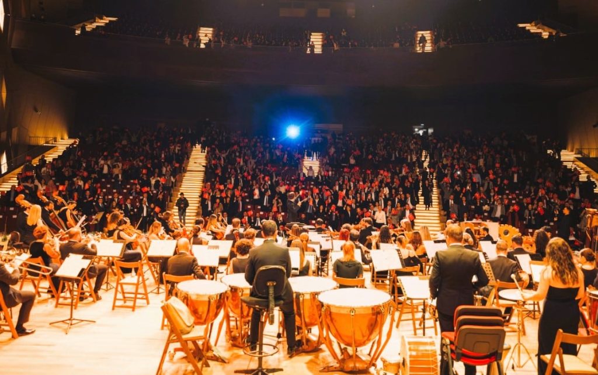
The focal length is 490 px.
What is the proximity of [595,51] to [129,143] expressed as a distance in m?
17.4

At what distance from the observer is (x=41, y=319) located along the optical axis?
6.46 m

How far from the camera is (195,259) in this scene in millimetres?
6219

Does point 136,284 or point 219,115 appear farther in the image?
point 219,115

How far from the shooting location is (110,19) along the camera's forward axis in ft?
72.2

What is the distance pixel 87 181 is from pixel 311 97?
10.7 metres

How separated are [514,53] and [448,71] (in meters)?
2.36

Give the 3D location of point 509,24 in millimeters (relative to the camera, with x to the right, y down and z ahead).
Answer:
(9274, -7190, 21672)

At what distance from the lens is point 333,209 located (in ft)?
49.2

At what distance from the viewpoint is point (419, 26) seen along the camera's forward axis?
76.5 ft

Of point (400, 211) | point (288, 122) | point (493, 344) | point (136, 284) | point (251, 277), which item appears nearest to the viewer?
point (493, 344)

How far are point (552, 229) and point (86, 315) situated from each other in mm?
12702

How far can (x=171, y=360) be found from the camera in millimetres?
5102

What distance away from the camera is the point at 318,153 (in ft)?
64.0

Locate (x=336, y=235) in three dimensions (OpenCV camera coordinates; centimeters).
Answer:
(88, 114, 1162)

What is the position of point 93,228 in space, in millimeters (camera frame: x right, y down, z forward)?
(-6128, 1212, 14688)

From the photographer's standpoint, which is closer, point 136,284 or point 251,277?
point 251,277

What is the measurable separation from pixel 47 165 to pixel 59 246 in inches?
414

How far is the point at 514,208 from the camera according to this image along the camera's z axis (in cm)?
1464

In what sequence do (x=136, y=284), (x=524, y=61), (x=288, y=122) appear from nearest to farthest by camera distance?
(x=136, y=284), (x=524, y=61), (x=288, y=122)

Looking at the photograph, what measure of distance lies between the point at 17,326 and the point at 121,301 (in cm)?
183

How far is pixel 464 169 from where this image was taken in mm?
17344

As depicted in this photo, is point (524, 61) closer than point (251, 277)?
No
